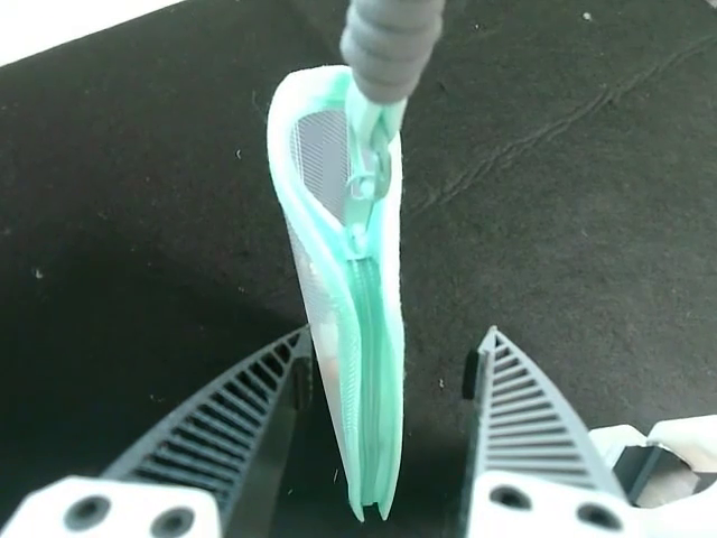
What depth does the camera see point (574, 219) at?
Approximately 413 mm.

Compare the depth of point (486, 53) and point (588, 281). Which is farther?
Farther: point (486, 53)

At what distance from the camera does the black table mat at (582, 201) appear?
Around 419 mm.

